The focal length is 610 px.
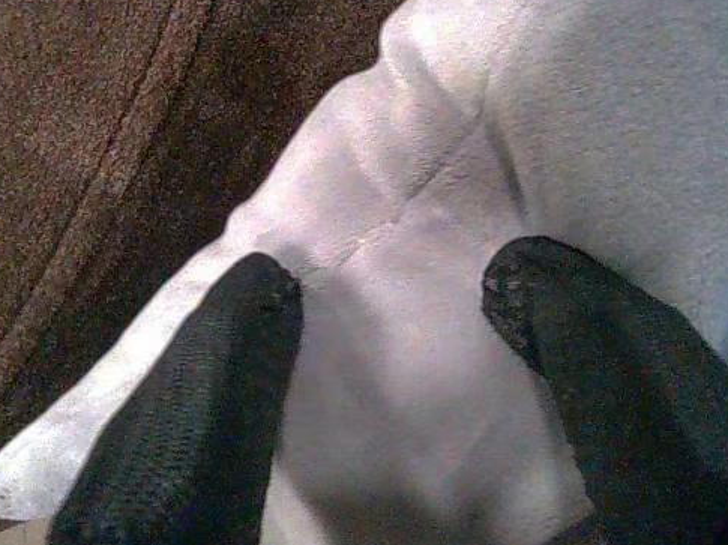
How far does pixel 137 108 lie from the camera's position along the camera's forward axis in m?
0.120

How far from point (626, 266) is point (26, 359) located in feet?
0.403

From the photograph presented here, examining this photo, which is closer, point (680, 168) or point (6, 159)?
point (680, 168)

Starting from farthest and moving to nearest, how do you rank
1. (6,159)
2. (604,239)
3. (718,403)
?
(6,159) > (604,239) > (718,403)

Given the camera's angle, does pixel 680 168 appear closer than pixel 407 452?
Yes

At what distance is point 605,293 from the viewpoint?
82mm

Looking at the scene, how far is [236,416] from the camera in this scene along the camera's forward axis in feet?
0.237

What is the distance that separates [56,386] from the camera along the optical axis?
140mm

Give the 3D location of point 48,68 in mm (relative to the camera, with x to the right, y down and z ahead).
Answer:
(-62, -40, 117)

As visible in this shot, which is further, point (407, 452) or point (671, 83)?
point (407, 452)

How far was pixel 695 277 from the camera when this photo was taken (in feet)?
0.280

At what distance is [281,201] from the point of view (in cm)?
11.9

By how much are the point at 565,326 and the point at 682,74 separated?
3.9 cm

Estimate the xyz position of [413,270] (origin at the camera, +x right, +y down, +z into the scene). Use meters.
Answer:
(0.009, 0.000, 0.111)

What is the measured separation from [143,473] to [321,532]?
2.43 inches

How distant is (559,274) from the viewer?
0.296 ft

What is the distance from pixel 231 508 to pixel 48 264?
3.24 inches

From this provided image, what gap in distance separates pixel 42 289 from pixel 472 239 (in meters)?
0.090

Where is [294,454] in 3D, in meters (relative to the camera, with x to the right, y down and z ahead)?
(-0.012, 0.033, 0.112)

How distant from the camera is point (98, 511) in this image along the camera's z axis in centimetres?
6.0

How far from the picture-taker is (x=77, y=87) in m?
0.119

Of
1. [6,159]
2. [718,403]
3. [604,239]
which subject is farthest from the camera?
[6,159]

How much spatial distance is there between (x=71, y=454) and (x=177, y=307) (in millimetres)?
37
